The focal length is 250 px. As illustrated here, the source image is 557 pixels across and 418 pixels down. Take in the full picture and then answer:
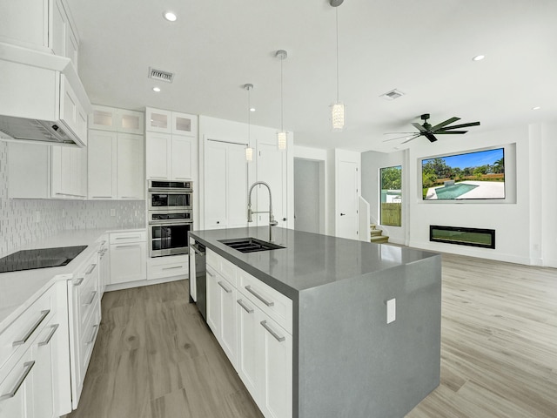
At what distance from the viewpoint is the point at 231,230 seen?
3006mm

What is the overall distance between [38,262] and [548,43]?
460cm

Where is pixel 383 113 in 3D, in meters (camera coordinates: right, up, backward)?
(1.80, 1.63, -4.31)

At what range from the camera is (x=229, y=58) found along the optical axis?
2.64 m

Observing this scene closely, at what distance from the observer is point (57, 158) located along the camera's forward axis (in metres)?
2.46

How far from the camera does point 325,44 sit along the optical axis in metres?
2.41

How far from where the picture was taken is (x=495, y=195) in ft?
18.0

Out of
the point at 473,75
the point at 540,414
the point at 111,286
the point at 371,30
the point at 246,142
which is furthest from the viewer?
the point at 246,142

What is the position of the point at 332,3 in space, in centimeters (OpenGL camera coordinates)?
(40, 155, -190)

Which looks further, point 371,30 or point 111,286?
point 111,286

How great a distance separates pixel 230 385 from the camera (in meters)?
1.74

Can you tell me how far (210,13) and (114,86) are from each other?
200 cm

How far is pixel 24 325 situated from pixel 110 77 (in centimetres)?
301

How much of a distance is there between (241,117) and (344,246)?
343 cm

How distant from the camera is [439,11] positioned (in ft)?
6.54

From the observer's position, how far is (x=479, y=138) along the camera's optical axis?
5664 millimetres

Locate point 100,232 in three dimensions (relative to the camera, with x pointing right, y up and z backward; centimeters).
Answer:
(-240, -31, -338)

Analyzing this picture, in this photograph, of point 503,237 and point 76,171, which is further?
point 503,237

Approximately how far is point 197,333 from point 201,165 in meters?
2.73

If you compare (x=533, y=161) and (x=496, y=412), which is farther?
(x=533, y=161)

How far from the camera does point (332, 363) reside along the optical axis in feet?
3.67

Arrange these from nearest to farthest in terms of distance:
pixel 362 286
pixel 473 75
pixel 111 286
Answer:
pixel 362 286 < pixel 473 75 < pixel 111 286

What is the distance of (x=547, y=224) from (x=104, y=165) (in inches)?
314
